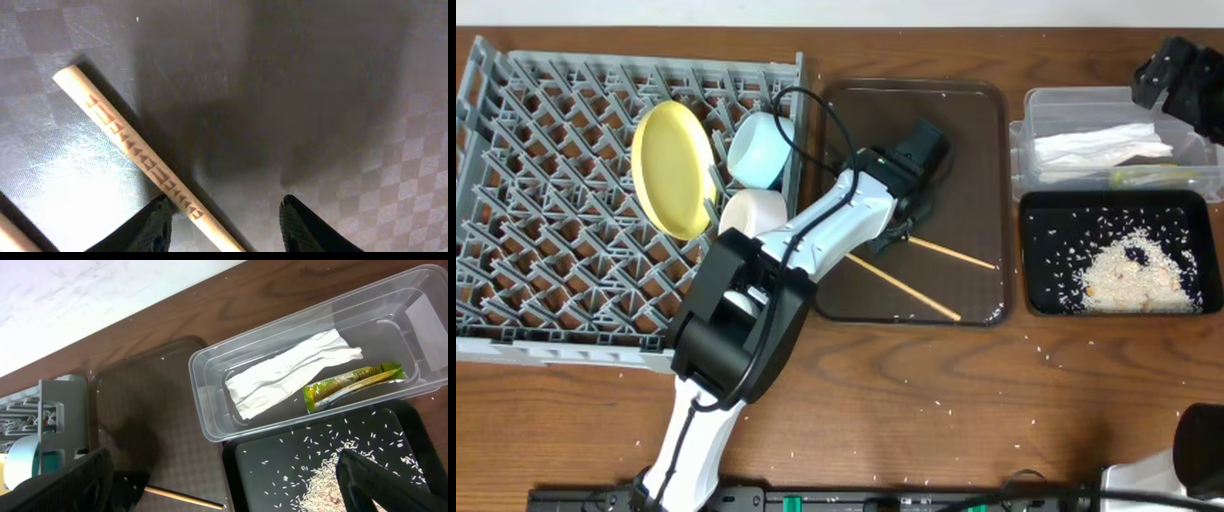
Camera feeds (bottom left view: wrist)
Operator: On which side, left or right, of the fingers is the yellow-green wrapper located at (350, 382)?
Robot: Right
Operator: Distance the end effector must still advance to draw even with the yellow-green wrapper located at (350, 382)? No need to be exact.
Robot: Around 9 in
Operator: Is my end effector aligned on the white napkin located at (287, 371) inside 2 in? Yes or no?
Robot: No
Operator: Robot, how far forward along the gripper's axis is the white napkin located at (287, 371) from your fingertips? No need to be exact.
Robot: Around 11 in
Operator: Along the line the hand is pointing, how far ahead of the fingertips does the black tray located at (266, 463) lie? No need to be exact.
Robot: Around 8 in
